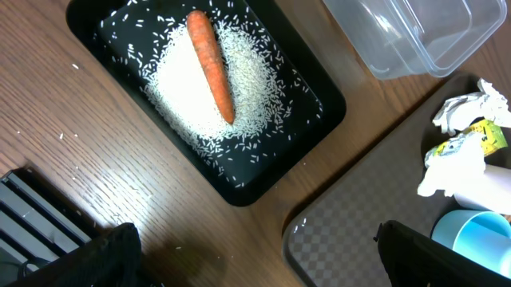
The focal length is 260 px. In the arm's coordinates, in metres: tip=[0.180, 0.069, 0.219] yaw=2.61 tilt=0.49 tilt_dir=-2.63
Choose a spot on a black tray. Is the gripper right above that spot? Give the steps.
Black tray: pixel (318, 100)
Spot straight below the gripper: (208, 165)
Gap right in the image ≈ 0.142 m
Gap up in the image ≈ 0.084 m
Image right, in the arm's axes = (cos(yaw), sin(yaw)) = (cos(2.61), sin(2.61)) = (-0.862, 0.507)
Image up, in the arm's axes = (-sin(yaw), cos(yaw)) = (-0.507, -0.862)
Move = gap right · image right + gap up · image up = 0.142 · (-0.862, 0.507) + 0.084 · (-0.507, -0.862) = (-0.165, 0.000) m
Target = tip + move = (0.180, 0.069) + (-0.165, 0.000) = (0.015, 0.069) m
Distance to move = √((-0.165)² + 0.000²) = 0.165 m
Lined up (within 0.02 m)? 0.165 ≥ 0.02, so no
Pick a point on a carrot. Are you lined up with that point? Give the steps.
Carrot: pixel (200, 27)
Spot straight below the gripper: (208, 165)
Gap right in the image ≈ -0.011 m
Gap up in the image ≈ 0.153 m
Image right, in the arm's axes = (cos(yaw), sin(yaw)) = (cos(2.61), sin(2.61)) = (-0.862, 0.507)
Image up, in the arm's axes = (-sin(yaw), cos(yaw)) = (-0.507, -0.862)
Move = gap right · image right + gap up · image up = -0.011 · (-0.862, 0.507) + 0.153 · (-0.507, -0.862) = (-0.068, -0.137) m
Target = tip + move = (0.180, 0.069) + (-0.068, -0.137) = (0.112, -0.068) m
Distance to move = √((-0.068)² + (-0.137)²) = 0.153 m
Lined up (within 0.02 m)? 0.153 ≥ 0.02, so no
